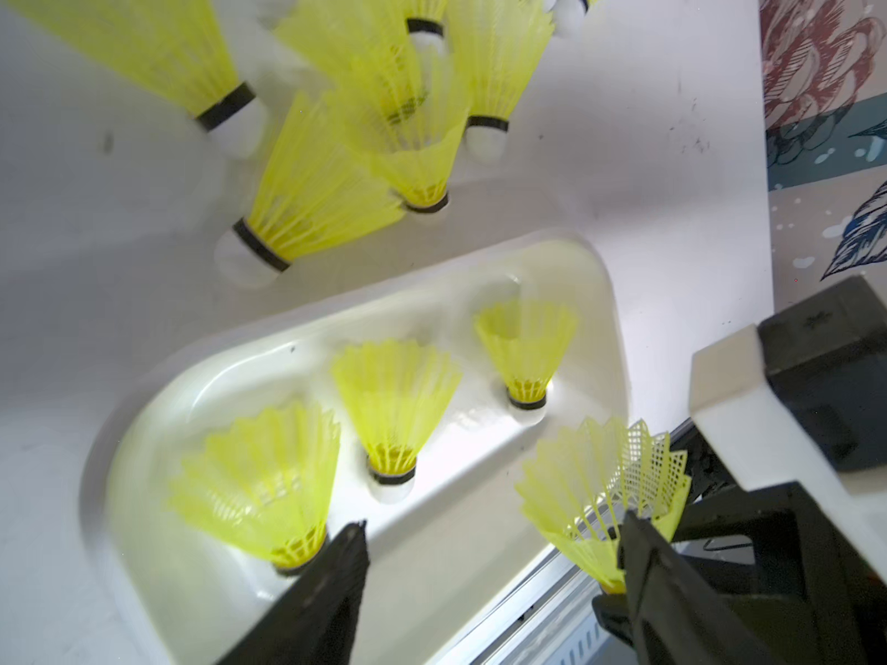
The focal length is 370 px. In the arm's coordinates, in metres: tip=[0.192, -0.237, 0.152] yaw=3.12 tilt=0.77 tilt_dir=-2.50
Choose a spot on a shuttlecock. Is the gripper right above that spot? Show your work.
Shuttlecock: pixel (380, 393)
Spot straight below the gripper: (363, 430)
Error right in the picture ≈ 0.007 m
Error up in the picture ≈ 0.017 m
Picture right, in the arm's axes = (cos(yaw), sin(yaw)) = (cos(3.12), sin(3.12)) = (-1.000, 0.022)
Picture up, in the arm's axes = (-sin(yaw), cos(yaw)) = (-0.022, -1.000)
Move = error right · picture right + error up · picture up = 0.007 · (-1.000, 0.022) + 0.017 · (-0.022, -1.000) = (-0.007, -0.017) m
New position = tip + move = (0.192, -0.237) + (-0.007, -0.017) = (0.185, -0.254) m
Length of the move = √((-0.007)² + (-0.017)²) = 0.018 m
Lined up (within 0.02 m)? 0.018 < 0.02, so yes
